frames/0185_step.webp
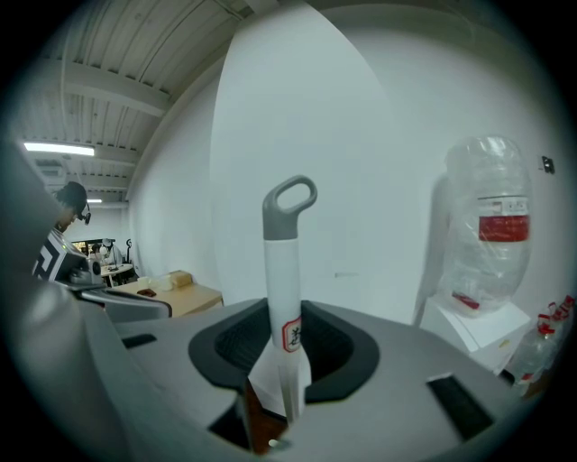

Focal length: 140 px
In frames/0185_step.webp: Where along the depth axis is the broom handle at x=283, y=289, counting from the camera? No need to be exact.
3 inches

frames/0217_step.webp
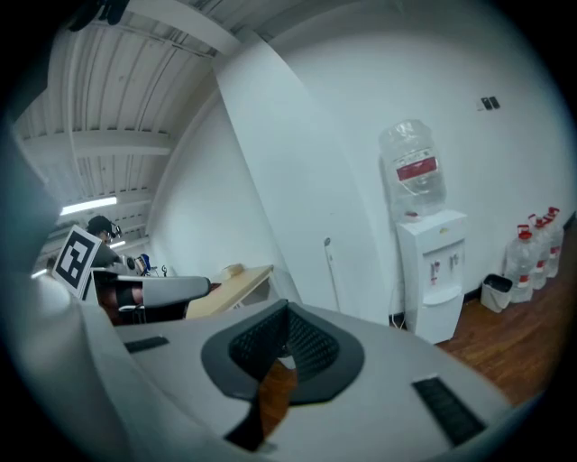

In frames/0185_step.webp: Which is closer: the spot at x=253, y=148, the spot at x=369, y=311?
the spot at x=369, y=311

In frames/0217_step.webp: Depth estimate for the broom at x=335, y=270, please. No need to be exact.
28 inches

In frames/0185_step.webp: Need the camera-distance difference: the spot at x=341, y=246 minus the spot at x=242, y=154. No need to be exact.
-3 inches

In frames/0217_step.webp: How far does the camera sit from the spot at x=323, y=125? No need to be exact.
22 inches

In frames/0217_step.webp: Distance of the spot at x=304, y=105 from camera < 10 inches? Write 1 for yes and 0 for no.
0

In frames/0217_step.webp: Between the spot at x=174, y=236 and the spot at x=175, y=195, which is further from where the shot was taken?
the spot at x=174, y=236

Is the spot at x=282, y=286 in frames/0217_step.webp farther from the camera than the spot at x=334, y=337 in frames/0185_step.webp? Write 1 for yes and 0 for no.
1

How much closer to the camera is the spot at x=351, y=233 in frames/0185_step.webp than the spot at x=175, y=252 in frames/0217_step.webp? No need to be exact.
84 inches

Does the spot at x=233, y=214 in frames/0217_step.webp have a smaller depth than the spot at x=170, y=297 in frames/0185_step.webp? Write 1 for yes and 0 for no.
0

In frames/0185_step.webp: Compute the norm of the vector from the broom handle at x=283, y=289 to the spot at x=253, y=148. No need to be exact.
14 inches

